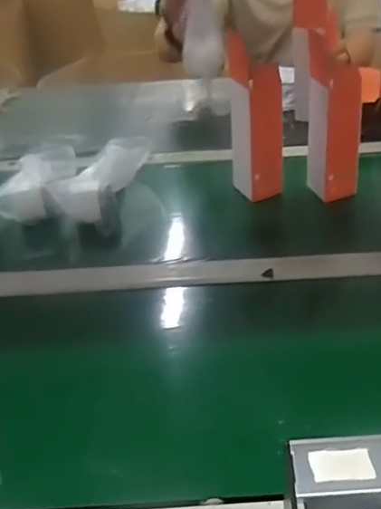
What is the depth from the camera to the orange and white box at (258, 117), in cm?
81.4
